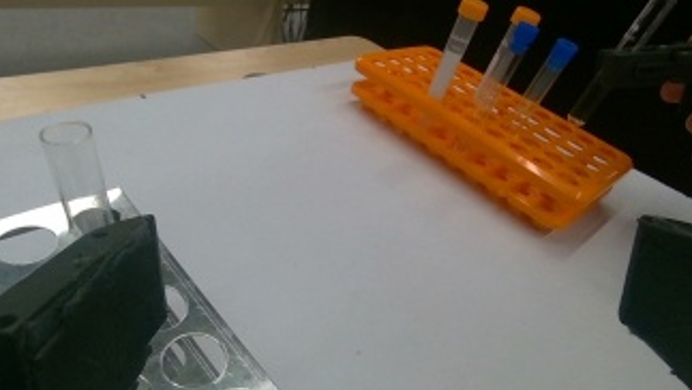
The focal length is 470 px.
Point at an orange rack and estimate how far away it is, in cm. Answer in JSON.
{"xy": [536, 161], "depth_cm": 36.1}
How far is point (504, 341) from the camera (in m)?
0.273
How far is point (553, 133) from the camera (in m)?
0.407
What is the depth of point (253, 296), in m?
0.255
